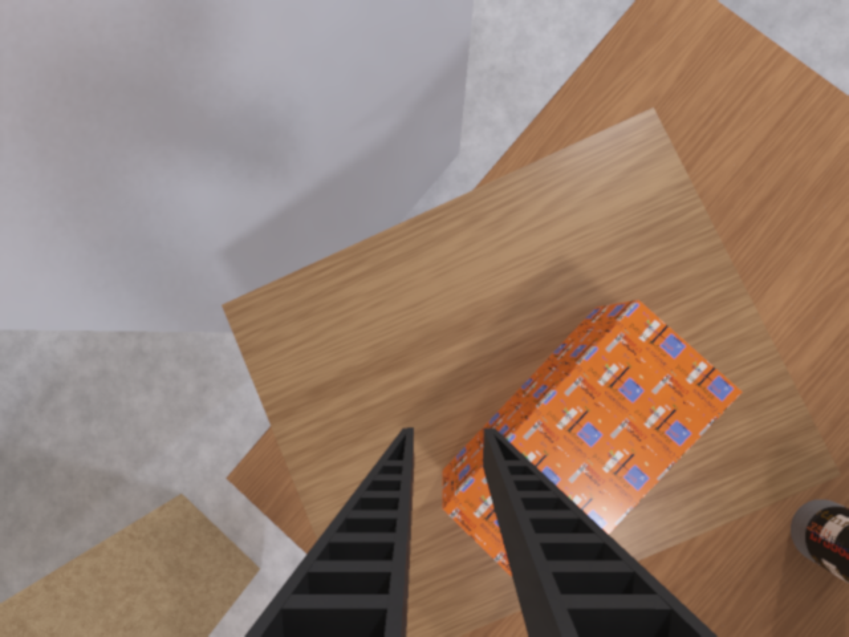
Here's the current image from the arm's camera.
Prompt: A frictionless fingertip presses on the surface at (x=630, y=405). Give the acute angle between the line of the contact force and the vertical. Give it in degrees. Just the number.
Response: 0

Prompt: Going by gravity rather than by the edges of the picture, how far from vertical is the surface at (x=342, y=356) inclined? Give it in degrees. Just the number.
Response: 90

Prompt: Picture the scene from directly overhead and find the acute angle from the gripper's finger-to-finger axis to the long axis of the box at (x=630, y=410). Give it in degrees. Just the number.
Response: 47

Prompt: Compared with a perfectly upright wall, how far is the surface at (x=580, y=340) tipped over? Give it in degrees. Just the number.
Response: 0

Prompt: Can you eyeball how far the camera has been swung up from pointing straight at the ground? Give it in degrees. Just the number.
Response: 4

